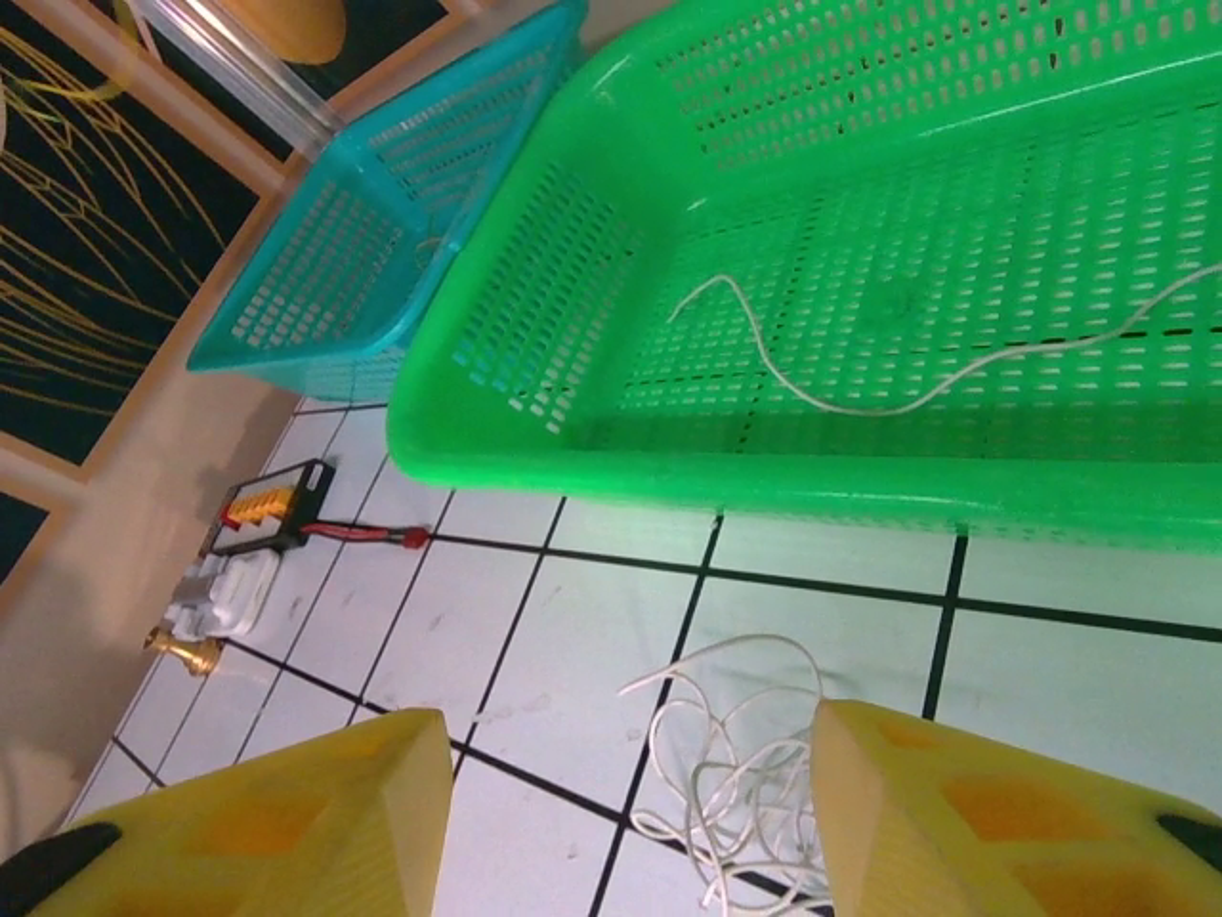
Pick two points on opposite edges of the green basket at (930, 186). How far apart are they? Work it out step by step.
Physical size ≈ 29.8 cm
Opposite edges: (451, 273), (1190, 273)
Size in pixels = 1190 - 451 = 739 px
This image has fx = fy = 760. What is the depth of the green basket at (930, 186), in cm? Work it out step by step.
Distance = focal length * physical size / size in pixels = 760 * 29.8 / 739 = 30.6 cm
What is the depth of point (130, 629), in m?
0.669
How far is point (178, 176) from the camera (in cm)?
69.5
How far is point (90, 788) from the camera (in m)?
0.575
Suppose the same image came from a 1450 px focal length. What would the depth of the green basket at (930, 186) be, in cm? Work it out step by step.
Distance = focal length * physical size / size in pixels = 1450 * 29.8 / 739 = 58.5 cm
